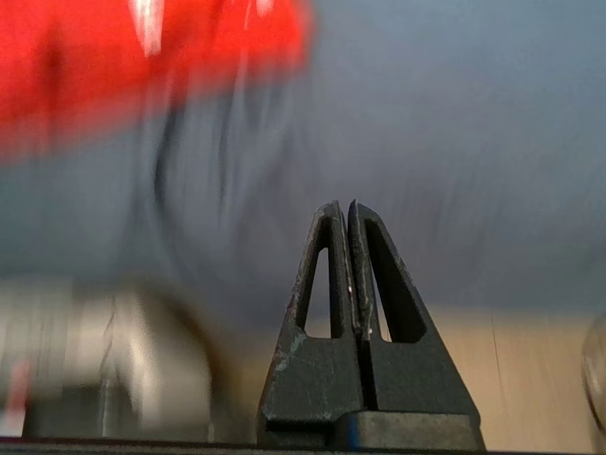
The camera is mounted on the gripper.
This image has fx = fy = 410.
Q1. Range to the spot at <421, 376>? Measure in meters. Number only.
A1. 0.074

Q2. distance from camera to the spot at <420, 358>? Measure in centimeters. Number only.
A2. 7.7

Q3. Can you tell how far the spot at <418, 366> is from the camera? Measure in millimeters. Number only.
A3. 76

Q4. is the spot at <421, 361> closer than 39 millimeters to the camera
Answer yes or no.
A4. no

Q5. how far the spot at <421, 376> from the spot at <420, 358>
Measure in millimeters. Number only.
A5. 4

